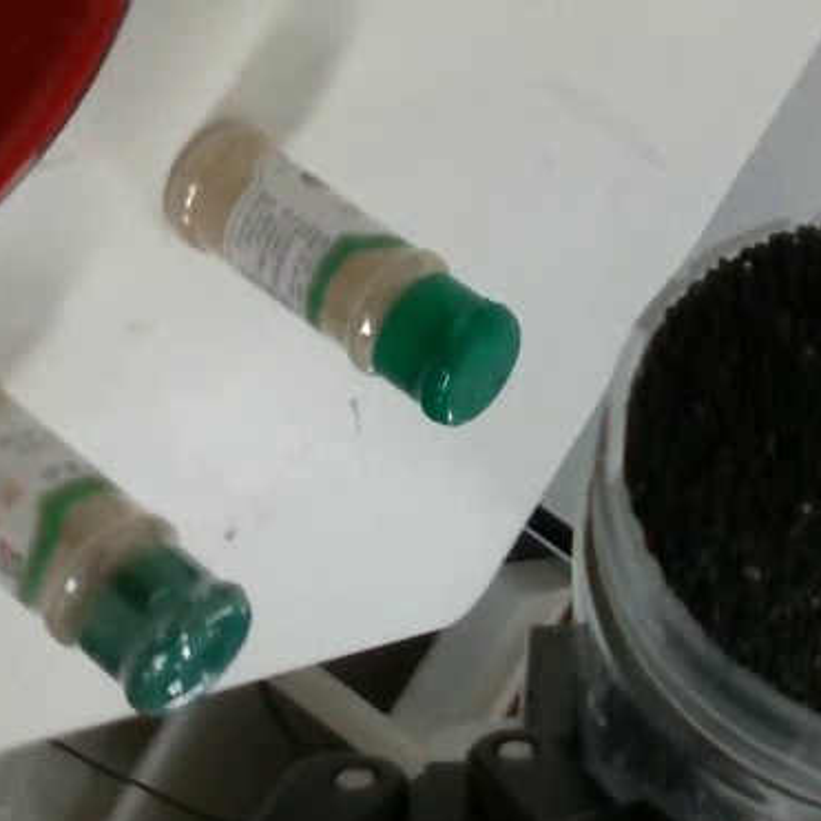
Question: 50 millimetres wide hole, the green cap seen at [450, 344] pass or not
Answer: Yes.

Question: Depth reading at the green cap seen at [450, 344], in millimeters?
Answer: 343 millimetres.

